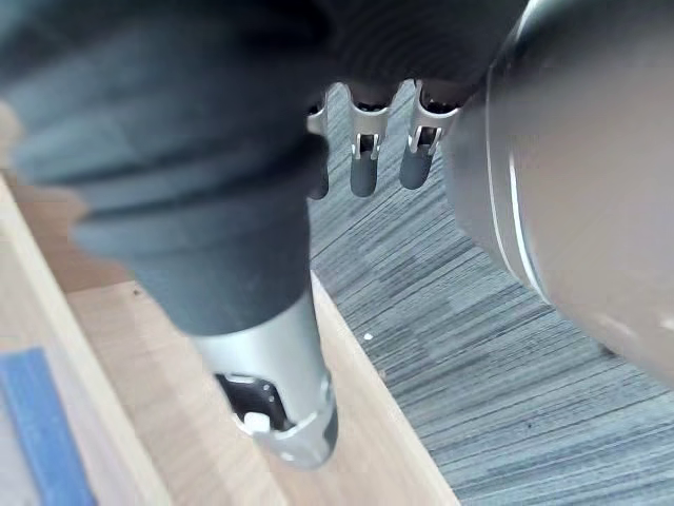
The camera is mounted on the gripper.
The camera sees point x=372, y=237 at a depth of 64.5 centimeters.
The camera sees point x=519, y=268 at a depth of 10.2 centimeters.
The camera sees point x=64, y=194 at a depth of 41.9 centimeters.
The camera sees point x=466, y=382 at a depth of 60.8 centimeters.
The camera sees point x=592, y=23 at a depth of 6.3 centimeters.
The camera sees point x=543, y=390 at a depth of 55.1 centimeters.
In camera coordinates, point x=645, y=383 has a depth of 48.6 centimeters.
